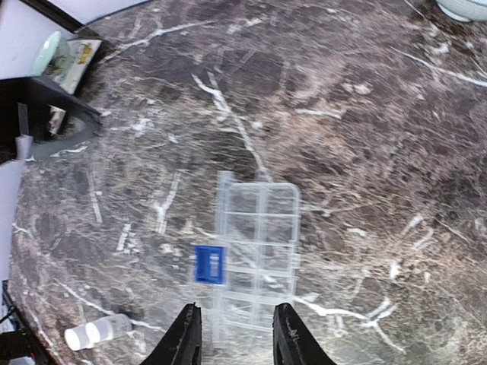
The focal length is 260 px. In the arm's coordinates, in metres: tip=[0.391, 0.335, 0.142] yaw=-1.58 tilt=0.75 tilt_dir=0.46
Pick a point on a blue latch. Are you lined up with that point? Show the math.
Blue latch: pixel (208, 270)
Spot straight below the gripper: (296, 271)
Gap right in the picture: about -0.043 m
Gap up in the picture: about 0.010 m
Picture right, in the arm's axes = (cos(yaw), sin(yaw)) = (cos(-1.58), sin(-1.58)) = (-0.009, -1.000)
Picture up, in the arm's axes = (-sin(yaw), cos(yaw)) = (1.000, -0.009)
Move = gap right * picture right + gap up * picture up = -0.043 * (-0.009, -1.000) + 0.010 * (1.000, -0.009) = (0.010, 0.043) m
Goal = tip + move = (0.391, 0.335) + (0.010, 0.043) = (0.401, 0.378) m
Distance to move = sqrt(0.010^2 + 0.043^2) = 0.044 m
Lined up (within 0.02 m)? 0.044 >= 0.02, so no
